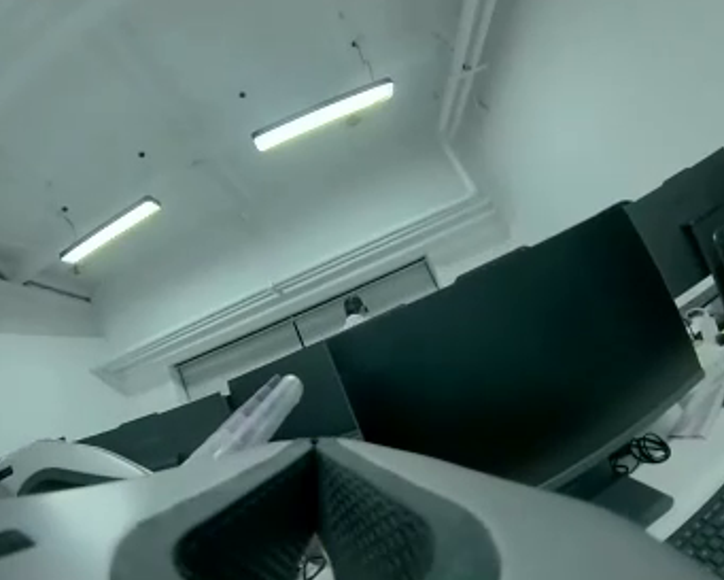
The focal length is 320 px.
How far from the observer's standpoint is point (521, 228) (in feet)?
10.964

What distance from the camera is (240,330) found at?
347.9cm

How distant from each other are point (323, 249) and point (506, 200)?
6.892ft

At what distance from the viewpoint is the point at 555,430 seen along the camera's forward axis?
15.52 inches

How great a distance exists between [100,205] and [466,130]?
4121 millimetres

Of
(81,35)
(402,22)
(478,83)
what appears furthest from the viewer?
(478,83)

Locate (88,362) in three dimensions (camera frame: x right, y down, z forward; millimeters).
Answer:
(-3376, 950, 3125)

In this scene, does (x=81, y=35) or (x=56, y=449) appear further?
(x=81, y=35)

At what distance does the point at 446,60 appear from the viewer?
2827 mm

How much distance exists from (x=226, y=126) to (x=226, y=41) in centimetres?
82.0

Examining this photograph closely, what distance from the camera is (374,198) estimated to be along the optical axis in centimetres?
341.7

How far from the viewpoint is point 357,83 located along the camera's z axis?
8.968 ft

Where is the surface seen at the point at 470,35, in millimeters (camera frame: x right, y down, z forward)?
(873, -1910, 2005)

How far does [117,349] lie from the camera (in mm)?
3441

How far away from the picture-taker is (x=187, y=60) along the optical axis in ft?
5.965

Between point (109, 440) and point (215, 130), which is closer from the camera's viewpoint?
point (109, 440)

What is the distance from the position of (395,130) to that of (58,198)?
369.8cm

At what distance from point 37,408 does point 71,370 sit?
713 mm

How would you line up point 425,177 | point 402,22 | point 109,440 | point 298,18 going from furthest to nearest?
point 425,177
point 402,22
point 298,18
point 109,440

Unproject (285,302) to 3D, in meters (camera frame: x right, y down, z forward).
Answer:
(-0.787, 0.137, 3.245)

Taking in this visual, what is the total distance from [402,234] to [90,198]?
3.179 meters

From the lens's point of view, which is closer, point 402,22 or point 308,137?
point 402,22

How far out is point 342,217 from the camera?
341.5 centimetres
